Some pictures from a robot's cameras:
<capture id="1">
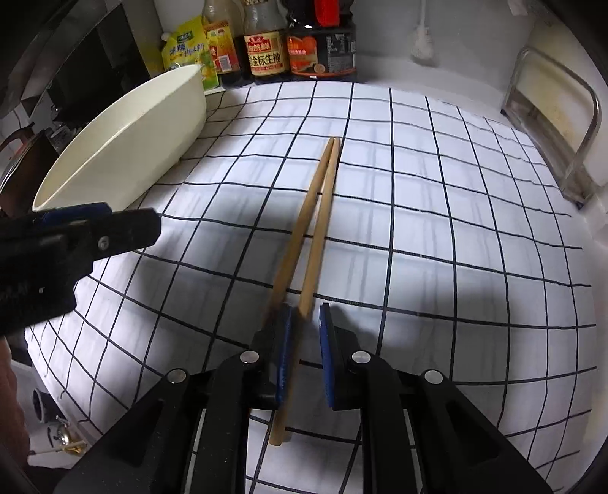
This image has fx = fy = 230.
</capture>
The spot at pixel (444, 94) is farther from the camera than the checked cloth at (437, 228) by 11.7 cm.
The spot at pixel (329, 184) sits 17.0 cm from the camera.
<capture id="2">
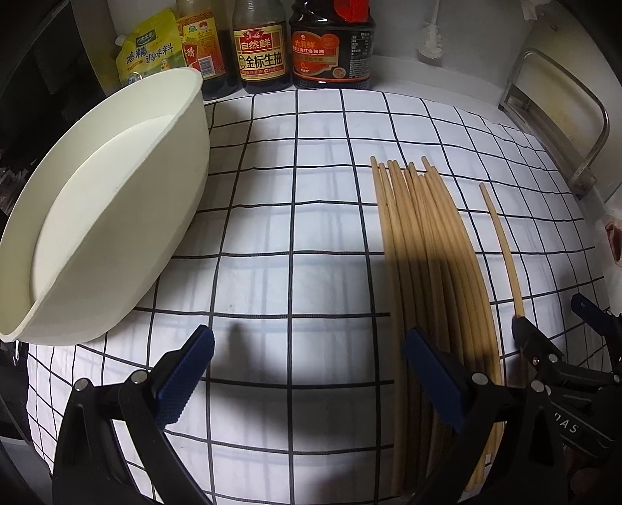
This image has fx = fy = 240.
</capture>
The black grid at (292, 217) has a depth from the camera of 15.8 cm.
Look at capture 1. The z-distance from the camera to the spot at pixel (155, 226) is 9.6 cm.
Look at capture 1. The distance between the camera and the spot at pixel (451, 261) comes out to 13.5 cm.
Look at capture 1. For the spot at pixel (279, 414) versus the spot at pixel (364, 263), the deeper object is the spot at pixel (364, 263).
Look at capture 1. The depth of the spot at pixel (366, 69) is 28.6 cm.
